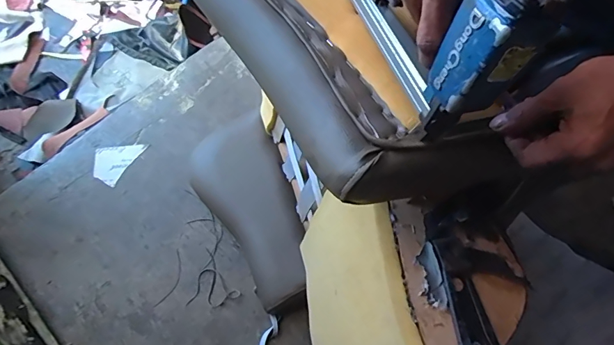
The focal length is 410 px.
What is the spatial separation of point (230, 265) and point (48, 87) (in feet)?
2.726

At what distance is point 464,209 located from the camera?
488 mm

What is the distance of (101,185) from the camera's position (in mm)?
1070

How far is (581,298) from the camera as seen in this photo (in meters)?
0.984

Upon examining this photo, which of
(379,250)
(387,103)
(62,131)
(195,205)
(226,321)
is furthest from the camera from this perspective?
(62,131)

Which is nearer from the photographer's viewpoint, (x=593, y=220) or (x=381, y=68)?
(x=381, y=68)

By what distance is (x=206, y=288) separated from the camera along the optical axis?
98.6cm

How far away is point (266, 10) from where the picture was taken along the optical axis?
391mm

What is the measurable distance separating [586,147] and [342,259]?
1.208ft

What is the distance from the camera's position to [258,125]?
1022mm

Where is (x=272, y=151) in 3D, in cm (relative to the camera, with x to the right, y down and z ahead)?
(-8.4, -5.2, 99.3)

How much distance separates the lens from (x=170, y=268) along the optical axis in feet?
3.268

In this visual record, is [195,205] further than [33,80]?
No

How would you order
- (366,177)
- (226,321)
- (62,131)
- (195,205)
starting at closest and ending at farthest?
1. (366,177)
2. (226,321)
3. (195,205)
4. (62,131)

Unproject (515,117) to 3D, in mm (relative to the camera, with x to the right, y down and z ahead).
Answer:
(182, -48, 356)

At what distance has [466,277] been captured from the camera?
0.458 m

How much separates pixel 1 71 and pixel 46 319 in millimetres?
829

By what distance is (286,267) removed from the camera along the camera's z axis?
3.052ft

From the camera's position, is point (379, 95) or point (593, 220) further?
point (593, 220)

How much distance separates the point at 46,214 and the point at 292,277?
640 millimetres

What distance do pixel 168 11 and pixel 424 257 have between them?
132.6 cm

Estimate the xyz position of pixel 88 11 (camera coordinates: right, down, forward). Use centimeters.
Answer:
(-76.3, -56.2, 142.5)

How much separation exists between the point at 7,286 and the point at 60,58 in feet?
2.534
